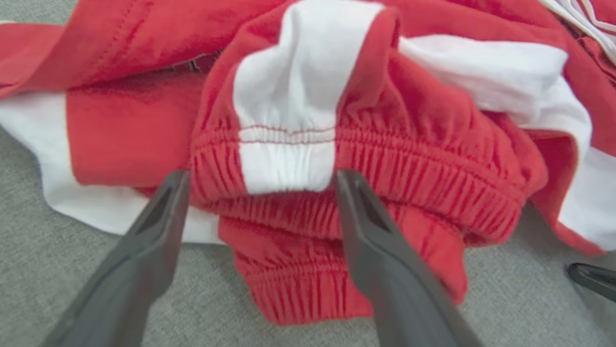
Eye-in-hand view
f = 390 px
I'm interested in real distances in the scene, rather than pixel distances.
The vector from the point at (233, 108) to the point at (36, 2) has a length of 16.3cm.
The distance from the point at (469, 43) to the point at (104, 306) is 11.2cm.
As the crow flies, the point at (180, 204) to the point at (605, 52) is 32.2cm.
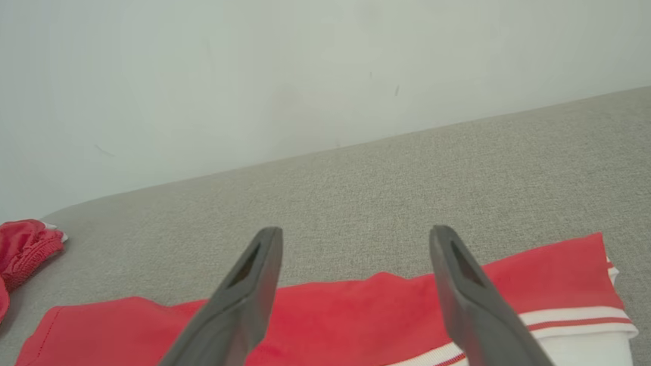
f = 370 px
The vector from the point at (256, 91) to the point at (488, 329) has a length of 57.3cm.
The distance from the point at (59, 41) to the point at (589, 238) is 75.0cm.
As the crow flies, the point at (515, 215) to the point at (269, 95) is 44.2cm.
